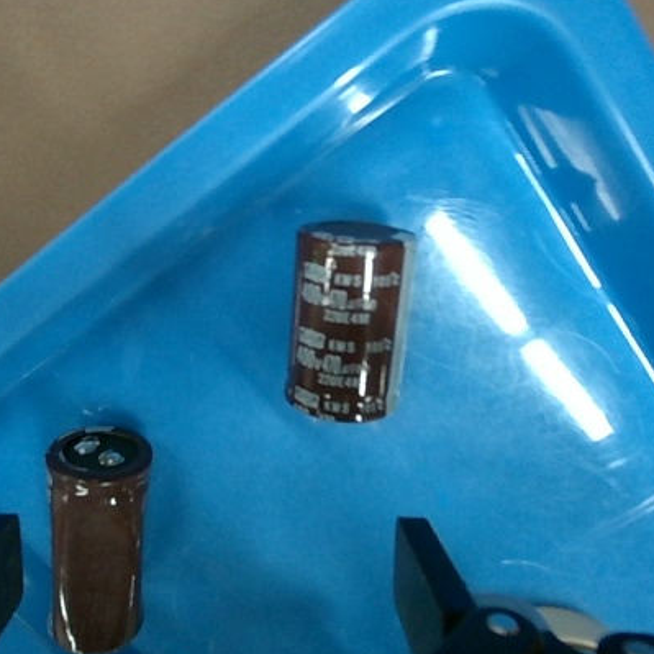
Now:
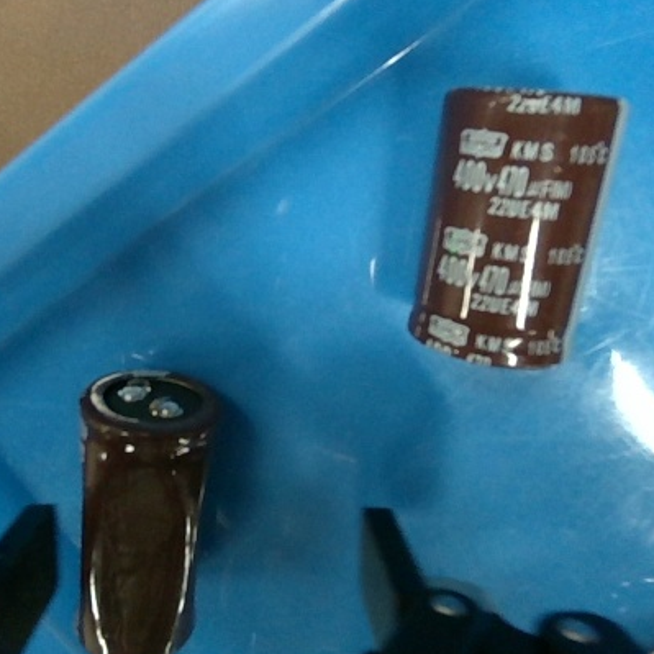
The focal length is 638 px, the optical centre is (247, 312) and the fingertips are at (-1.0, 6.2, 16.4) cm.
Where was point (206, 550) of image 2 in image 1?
[148, 562]
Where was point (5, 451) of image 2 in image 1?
out of view
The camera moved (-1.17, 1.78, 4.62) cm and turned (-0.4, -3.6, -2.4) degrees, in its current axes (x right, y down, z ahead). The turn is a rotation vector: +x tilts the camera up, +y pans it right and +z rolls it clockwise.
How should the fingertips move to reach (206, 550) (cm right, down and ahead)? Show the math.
Match in image 1: (148, 562)
Lens distortion: small
With the camera's turn undone = (148, 562) rotated by (0.4, 3.6, 2.4) degrees = (179, 551)
Shift in x = 179 − 206 = -27 px
Pixels from centre = 179 − 247 = -68 px
Depth = (focal length × move right − pixels from centre × move ahead) / shift = (638 × (-1.17) − (-68) × 4.62) / (-27) = (-746.46 − (-314.16)) / (-27) = -432.3 / (-27) = 16.0 cm
Right of the camera = (x − centre x) × depth / focal length = (206 − 247) × 16.0 / 638 = -1.0 cm
Down from the camera = (y − centre y) × depth / focal length = (550 − 312) × 16.0 / 638 = 6.0 cm
Offset = (right, down, depth) − fingertips = (-1.0, 6.0, 16.0) − (-1.0, 6.2, 16.4) = (0.0, -0.2, -0.4) cm
Is that point where the fingertips would close? yes
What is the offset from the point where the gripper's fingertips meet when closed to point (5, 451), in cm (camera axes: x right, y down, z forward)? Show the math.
Match in image 1: out of view, so can't triangulate
Depth ≈ 16.0 cm
Right of the camera = (x − centre x) × depth / focal length = (5 − 247) × 16.0 / 638 = -6.1 cm
Down from the camera = (y − centre y) × depth / focal length = (451 − 312) × 16.0 / 638 = 3.5 cm
Offset = (right, down, depth) − fingertips = (-6.1, 3.5, 16.0) − (-1.0, 6.2, 16.4) = (-5.1, -2.7, -0.4) cm
Is that point where the fingertips would close? no
